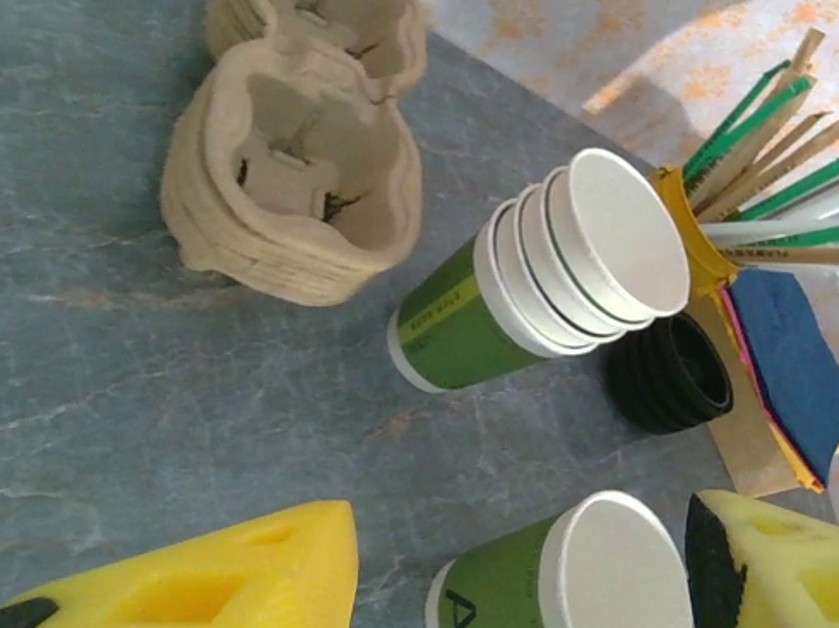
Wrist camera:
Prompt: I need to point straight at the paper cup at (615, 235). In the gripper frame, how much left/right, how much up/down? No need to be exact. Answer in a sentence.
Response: Move the gripper 5 cm right and 5 cm down.

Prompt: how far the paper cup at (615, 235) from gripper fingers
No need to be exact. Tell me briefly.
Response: 25 cm, roughly.

